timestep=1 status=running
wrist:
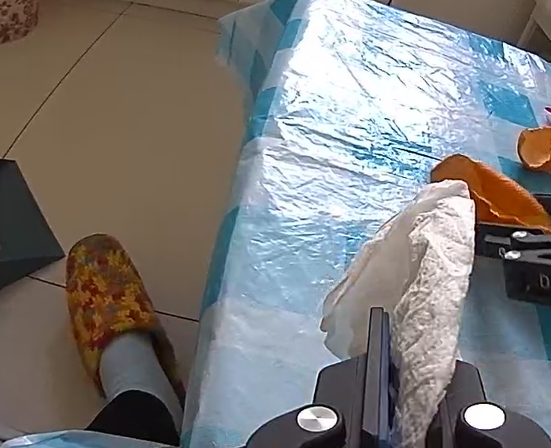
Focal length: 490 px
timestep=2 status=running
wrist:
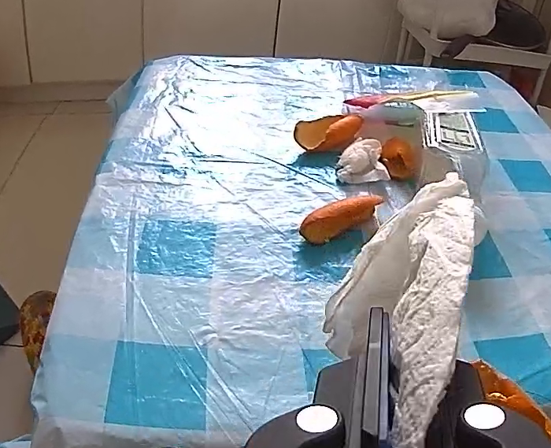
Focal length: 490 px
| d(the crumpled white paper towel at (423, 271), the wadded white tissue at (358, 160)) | 31.6 centimetres |
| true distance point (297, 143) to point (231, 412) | 26.2 centimetres |
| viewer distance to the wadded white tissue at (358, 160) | 41.7 centimetres |
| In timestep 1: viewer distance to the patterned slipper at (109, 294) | 54.2 centimetres |
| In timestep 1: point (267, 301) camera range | 20.5 centimetres |
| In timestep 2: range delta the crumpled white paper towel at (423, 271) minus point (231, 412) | -13.5 centimetres |
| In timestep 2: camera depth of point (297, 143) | 43.7 centimetres |
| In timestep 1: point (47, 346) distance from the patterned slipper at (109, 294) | 15.8 centimetres |
